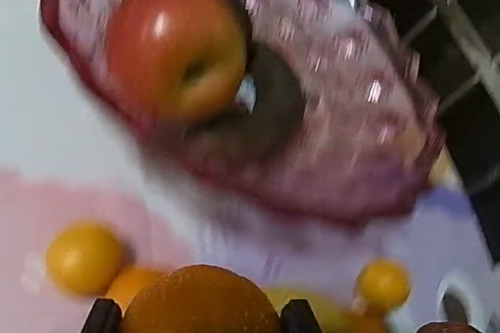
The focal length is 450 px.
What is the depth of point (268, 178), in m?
0.230
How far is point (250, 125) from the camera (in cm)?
24.0
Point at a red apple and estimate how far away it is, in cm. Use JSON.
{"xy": [174, 55], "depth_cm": 18.5}
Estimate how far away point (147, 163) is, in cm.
24.7
